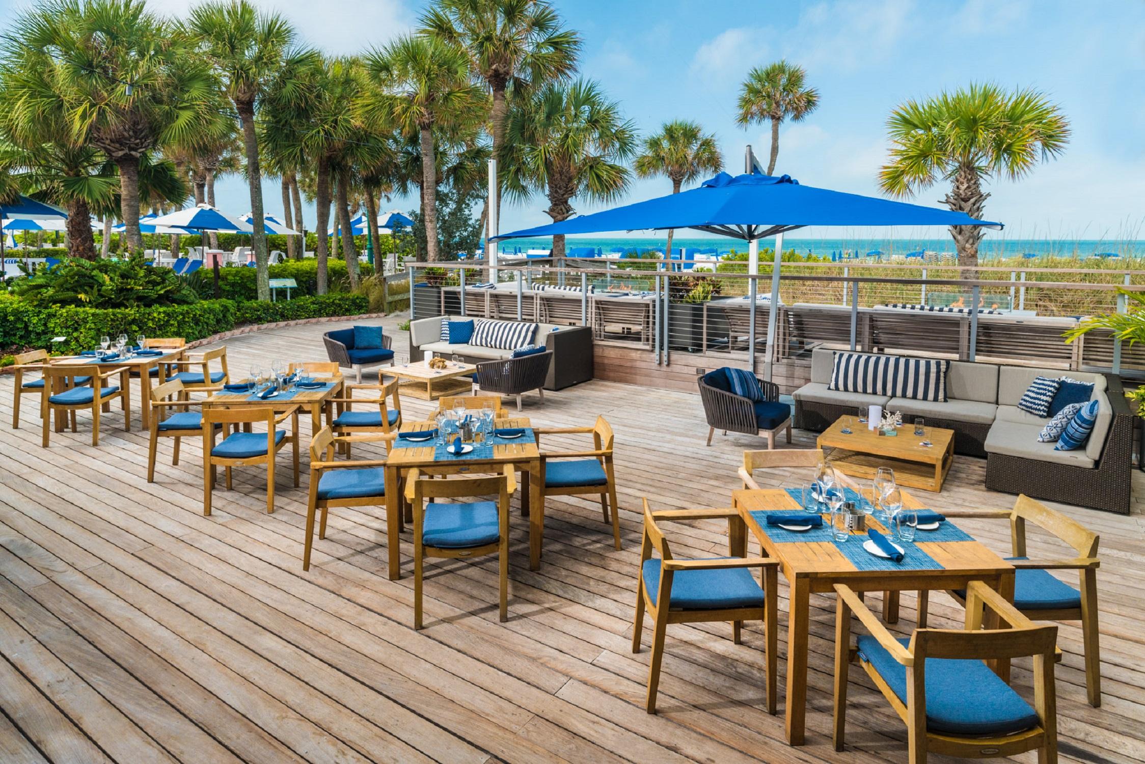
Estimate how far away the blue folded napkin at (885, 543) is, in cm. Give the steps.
Edge pixels: (868, 533), (903, 559)
Physical size ≈ 16.4 cm
Size in pixels = √((903 - 868)² + (559 - 533)²) = 44 px
Focal length ≈ 760 px
Depth = focal length × physical size / size in pixels = 760 × 16.4 / 44 = 283.3 cm
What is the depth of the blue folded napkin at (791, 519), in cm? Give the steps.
Edge pixels: (766, 518), (822, 520)
Physical size ≈ 23.0 cm
Size in pixels = √((822 - 766)² + (520 - 518)²) = 56 px
Depth = focal length × physical size / size in pixels = 760 × 23.0 / 56 = 312.1 cm
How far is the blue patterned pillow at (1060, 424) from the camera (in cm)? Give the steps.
Edge pixels: (1037, 440), (1085, 401)
Physical size ≈ 45.0 cm
Size in pixels = √((1085 - 1037)² + (440 - 401)²) = 62 px
Depth = focal length × physical size / size in pixels = 760 × 45.0 / 62 = 551.6 cm
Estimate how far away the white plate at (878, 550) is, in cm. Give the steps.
Edge pixels: (866, 540), (887, 558)
Physical size ≈ 10.4 cm
Size in pixels = √((887 - 866)² + (558 - 540)²) = 28 px
Depth = focal length × physical size / size in pixels = 760 × 10.4 / 28 = 282.3 cm
